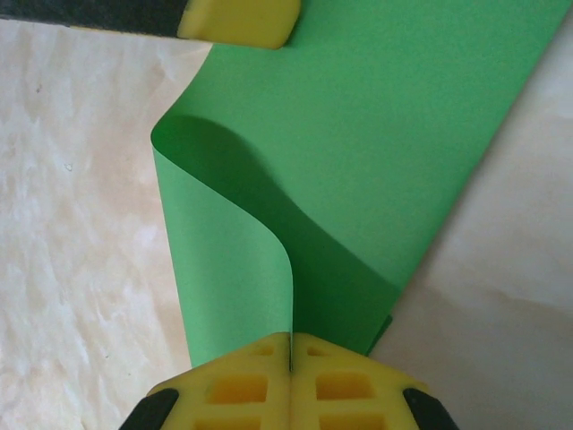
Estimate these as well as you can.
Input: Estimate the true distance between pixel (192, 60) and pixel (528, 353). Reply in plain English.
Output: It comes to 0.14 m.
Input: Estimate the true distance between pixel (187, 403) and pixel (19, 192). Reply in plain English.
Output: It comes to 0.21 m.
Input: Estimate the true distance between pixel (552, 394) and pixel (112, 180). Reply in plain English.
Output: It comes to 0.17 m.
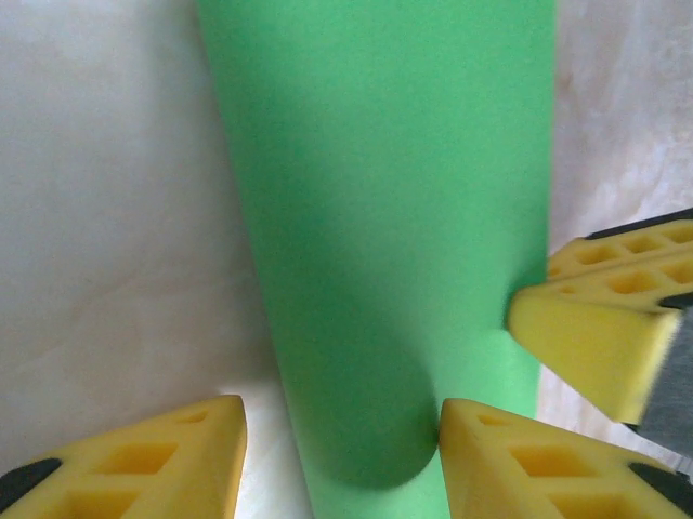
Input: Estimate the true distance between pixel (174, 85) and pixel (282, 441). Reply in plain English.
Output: It comes to 0.09 m.
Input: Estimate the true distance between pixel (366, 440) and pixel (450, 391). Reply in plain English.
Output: It comes to 0.03 m.
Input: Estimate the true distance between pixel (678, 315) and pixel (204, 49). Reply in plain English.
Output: It comes to 0.11 m.
